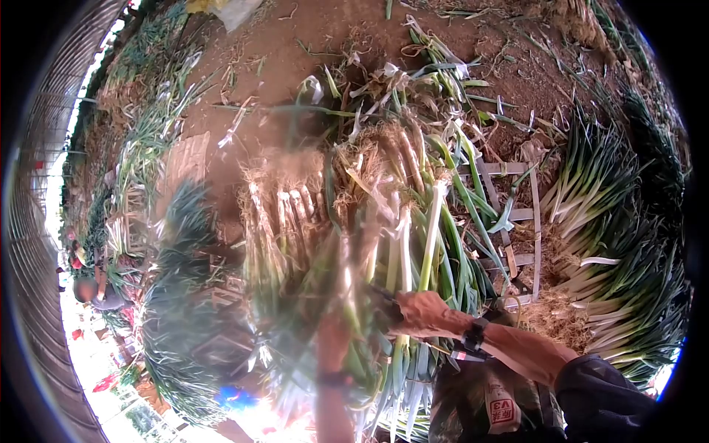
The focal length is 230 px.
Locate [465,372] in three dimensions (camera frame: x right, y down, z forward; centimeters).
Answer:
(29.0, 37.0, 45.8)

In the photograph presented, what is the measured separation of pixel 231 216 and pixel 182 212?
1.475ft

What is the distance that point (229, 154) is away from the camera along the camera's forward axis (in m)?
1.183

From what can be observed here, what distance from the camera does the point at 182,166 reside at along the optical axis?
131.9 cm

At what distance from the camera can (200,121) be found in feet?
4.089

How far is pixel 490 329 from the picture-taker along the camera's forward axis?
29.7 centimetres

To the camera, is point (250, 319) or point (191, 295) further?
point (191, 295)

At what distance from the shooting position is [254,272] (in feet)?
2.559

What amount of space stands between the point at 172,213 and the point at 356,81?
149.6cm

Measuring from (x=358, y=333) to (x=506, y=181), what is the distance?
0.939 metres

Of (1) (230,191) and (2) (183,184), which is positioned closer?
(1) (230,191)

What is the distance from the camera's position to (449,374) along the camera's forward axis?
1.607 feet

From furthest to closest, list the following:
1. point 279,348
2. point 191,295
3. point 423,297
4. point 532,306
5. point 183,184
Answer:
1. point 183,184
2. point 191,295
3. point 532,306
4. point 279,348
5. point 423,297

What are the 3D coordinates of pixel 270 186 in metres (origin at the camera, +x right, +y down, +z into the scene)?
(-0.251, -0.133, 0.640)

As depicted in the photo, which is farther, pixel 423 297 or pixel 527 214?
pixel 527 214

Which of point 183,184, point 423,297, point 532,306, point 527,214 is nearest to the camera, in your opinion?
point 423,297

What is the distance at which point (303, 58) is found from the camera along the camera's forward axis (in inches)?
40.51

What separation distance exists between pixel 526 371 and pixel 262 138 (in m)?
1.392

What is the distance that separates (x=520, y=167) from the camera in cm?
64.3

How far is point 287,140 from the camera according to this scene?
1.070 metres

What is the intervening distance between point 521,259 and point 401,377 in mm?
597

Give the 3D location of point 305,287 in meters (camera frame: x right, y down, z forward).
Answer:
(-0.136, 0.156, 0.604)

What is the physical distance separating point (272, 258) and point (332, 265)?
187 mm
